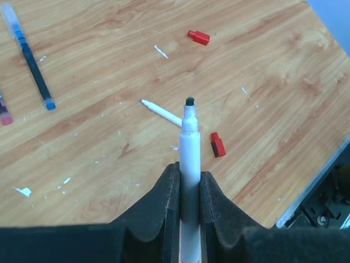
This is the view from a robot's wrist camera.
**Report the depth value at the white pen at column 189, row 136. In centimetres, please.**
about 12.0 cm

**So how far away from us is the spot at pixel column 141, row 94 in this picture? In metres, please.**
about 0.396 m

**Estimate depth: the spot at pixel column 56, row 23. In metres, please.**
about 0.388 m

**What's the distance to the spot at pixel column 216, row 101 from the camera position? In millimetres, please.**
about 437 mm

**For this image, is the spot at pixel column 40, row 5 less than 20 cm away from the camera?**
no

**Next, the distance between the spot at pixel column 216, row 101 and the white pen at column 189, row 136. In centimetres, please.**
about 32.6 cm

